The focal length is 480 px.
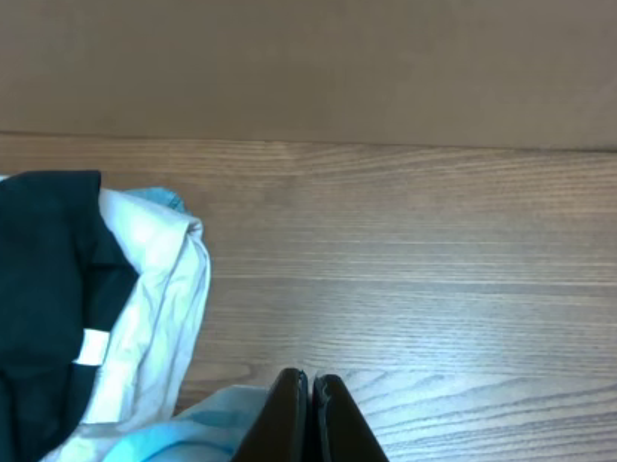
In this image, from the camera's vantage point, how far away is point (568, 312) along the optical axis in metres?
0.49

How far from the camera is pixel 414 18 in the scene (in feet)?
1.15

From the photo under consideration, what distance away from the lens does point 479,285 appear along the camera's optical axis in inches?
19.70

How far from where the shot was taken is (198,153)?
22.16 inches

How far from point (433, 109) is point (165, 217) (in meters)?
0.28

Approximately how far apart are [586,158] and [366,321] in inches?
12.82

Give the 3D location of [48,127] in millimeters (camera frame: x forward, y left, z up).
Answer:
(554, 299, 120)

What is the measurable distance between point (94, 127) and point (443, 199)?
403mm

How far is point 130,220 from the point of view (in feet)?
1.46

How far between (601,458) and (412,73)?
0.39 m

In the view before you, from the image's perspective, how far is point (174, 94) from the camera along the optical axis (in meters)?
0.47

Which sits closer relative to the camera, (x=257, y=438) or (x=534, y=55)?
(x=257, y=438)

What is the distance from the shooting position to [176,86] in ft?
1.50

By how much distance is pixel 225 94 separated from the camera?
465 mm

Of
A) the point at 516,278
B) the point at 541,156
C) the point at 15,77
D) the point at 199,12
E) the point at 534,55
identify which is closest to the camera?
the point at 199,12

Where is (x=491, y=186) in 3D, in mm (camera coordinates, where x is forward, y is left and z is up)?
(543, -207, 51)

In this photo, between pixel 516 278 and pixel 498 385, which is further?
pixel 516 278

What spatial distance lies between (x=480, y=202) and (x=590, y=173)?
5.42 inches

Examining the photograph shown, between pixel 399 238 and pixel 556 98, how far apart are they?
204mm

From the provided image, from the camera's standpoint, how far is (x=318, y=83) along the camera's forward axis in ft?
1.45

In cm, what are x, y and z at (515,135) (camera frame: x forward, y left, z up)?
(52.7, -22.8, 10.5)

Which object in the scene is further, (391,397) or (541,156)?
(541,156)

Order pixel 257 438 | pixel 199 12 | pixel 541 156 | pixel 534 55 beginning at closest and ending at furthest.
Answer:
pixel 257 438, pixel 199 12, pixel 534 55, pixel 541 156
